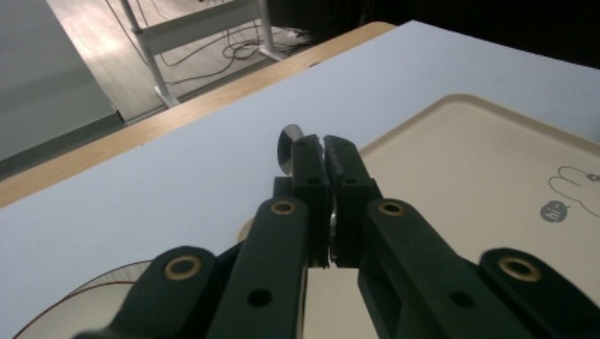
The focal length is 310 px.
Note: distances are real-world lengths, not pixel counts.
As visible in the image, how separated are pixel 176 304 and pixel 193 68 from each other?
7.856ft

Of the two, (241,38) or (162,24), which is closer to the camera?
(162,24)

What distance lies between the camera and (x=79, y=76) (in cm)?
150.9

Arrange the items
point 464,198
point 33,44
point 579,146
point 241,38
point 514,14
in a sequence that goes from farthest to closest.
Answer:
point 241,38 > point 33,44 > point 514,14 > point 579,146 > point 464,198

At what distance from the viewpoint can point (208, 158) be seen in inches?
15.83

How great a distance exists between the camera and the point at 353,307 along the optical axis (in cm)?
25.0

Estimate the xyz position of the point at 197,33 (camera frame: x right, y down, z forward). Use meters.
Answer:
(-0.599, -0.797, 1.781)

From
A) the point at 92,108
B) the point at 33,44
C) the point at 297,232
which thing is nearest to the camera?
the point at 297,232

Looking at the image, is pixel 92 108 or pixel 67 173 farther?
pixel 92 108

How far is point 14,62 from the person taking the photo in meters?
1.331

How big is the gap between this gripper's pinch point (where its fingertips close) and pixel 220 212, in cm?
25.2

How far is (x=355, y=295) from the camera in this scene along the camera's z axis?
0.841ft

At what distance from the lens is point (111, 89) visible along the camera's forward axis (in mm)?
2070

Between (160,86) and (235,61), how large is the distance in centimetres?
61.0

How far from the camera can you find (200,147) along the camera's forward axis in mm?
420

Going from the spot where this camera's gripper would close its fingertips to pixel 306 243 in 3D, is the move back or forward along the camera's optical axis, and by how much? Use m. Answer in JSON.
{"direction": "back", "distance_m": 0.041}

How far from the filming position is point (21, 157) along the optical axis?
4.959ft

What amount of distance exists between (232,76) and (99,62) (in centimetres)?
120.2

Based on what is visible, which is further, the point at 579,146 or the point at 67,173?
the point at 67,173

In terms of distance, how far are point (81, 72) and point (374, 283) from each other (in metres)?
1.869

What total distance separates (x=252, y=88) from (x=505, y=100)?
402 millimetres

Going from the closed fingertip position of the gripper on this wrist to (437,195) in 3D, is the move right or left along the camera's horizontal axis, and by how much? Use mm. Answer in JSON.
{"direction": "right", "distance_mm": 140}

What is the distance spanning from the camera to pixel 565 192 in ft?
1.017

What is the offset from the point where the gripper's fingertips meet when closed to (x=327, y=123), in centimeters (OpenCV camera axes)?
(3.4, -6.0, 32.4)

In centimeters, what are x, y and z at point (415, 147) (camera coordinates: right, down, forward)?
(14.1, -2.7, 37.5)

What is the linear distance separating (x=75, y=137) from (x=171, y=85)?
664 mm

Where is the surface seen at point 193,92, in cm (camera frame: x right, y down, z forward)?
(-68.0, -49.1, 194.9)
